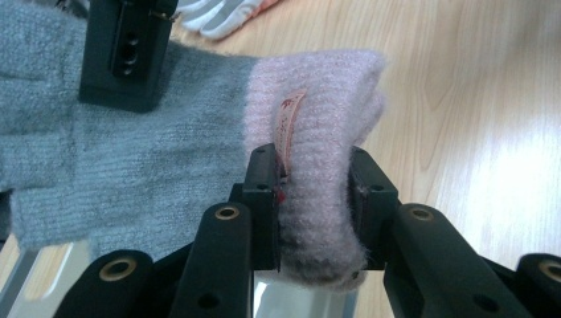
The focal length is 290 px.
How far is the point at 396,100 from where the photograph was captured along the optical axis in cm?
27.1

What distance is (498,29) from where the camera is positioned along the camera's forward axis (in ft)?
0.861

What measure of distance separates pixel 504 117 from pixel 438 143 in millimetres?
55

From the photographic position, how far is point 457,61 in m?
0.265

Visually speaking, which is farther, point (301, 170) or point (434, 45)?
point (434, 45)

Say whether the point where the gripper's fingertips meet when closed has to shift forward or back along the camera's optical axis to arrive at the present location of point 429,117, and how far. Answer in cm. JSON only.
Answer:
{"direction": "forward", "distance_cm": 14.2}

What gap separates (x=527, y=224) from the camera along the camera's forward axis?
0.206 meters

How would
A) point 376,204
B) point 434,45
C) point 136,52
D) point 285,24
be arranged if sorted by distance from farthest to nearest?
1. point 285,24
2. point 434,45
3. point 136,52
4. point 376,204

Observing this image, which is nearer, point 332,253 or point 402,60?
point 332,253

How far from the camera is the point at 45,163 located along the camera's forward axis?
10.8 cm

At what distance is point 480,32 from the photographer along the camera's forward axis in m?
0.267

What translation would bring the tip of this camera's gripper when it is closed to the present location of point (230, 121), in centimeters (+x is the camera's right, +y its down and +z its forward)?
(-3.1, -2.4, 0.8)

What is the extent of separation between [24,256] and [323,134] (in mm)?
455

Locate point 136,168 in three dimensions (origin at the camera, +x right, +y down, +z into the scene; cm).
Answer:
(-5.3, 0.4, 10.5)

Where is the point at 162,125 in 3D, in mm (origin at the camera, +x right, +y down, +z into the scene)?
(-49, -14, 119)

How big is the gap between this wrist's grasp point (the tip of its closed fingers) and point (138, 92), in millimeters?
77

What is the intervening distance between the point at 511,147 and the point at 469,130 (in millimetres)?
32

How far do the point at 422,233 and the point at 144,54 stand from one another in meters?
0.116

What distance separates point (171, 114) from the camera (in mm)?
123

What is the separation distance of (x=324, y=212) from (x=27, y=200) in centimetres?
11.0

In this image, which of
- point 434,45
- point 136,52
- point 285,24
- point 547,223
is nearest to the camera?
point 136,52

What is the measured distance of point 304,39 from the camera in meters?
0.333

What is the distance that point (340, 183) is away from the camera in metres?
0.082

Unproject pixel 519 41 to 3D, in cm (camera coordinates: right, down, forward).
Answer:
(21.2, -10.4, 25.3)

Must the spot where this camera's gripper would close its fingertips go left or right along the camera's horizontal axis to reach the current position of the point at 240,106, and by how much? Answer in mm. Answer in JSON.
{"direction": "left", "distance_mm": 27}

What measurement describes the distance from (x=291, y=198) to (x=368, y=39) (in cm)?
27.5

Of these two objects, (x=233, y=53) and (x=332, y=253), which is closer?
(x=332, y=253)
